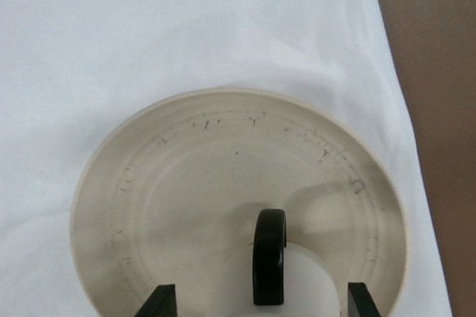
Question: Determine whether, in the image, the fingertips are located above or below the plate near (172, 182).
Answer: below

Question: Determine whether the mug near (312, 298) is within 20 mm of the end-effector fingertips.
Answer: no

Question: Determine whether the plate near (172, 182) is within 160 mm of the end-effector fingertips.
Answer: yes

